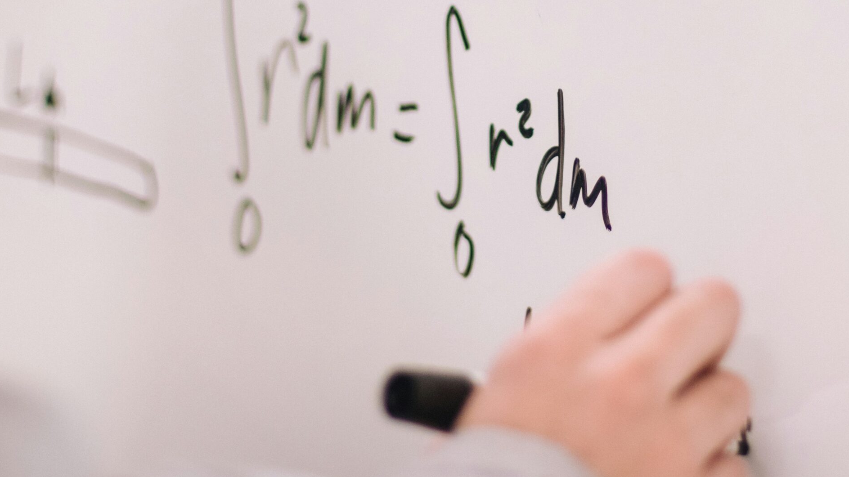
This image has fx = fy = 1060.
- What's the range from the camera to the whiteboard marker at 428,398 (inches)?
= 15.9
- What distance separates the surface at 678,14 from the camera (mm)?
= 461
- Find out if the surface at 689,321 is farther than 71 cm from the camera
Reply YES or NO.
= NO
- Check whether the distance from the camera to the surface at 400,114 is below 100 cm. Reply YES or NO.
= YES
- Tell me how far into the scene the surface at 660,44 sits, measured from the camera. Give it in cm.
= 46.5
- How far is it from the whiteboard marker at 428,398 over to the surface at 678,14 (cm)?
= 19.3
